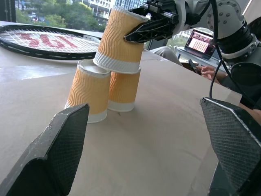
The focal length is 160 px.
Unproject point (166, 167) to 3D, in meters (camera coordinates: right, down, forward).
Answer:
(0.051, 0.098, 0.228)

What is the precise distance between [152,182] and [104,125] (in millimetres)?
113

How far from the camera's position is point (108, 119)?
28.0 centimetres

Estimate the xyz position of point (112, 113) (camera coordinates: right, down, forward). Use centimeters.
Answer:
(-3.5, 2.7, 30.1)

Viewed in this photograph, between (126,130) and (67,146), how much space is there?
20.3 centimetres

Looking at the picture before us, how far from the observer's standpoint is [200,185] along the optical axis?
0.219 m

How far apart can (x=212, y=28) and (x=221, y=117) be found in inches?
11.10

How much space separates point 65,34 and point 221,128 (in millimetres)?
637

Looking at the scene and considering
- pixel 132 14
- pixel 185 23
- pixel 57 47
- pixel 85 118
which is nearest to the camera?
pixel 85 118

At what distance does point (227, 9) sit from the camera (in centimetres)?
28.2

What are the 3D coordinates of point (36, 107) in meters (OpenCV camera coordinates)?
(-0.147, 0.014, 0.250)

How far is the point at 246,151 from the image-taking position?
6.3cm

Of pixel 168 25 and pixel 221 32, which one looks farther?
pixel 221 32

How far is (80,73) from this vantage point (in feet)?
0.764

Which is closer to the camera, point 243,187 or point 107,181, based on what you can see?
point 243,187

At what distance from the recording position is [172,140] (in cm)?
28.4

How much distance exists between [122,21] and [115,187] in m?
0.217

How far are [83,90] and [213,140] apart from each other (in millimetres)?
197

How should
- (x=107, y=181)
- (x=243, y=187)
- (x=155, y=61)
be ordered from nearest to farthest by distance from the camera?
(x=243, y=187) < (x=107, y=181) < (x=155, y=61)

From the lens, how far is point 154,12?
0.263 meters

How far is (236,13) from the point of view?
28.6 cm

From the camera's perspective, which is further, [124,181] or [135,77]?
[135,77]

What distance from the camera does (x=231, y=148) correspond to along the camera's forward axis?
71 millimetres
